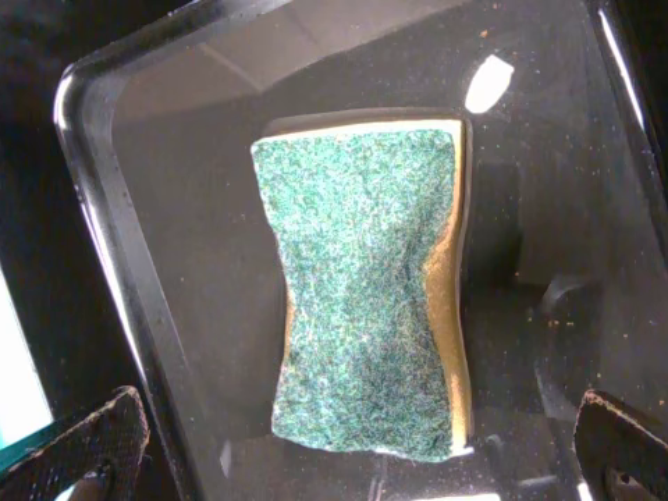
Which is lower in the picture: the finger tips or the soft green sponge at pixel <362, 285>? The finger tips are lower in the picture.
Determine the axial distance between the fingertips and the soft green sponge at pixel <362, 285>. 3.4cm in the pointing direction.
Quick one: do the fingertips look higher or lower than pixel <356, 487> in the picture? In the picture, the fingertips appear higher than pixel <356, 487>.
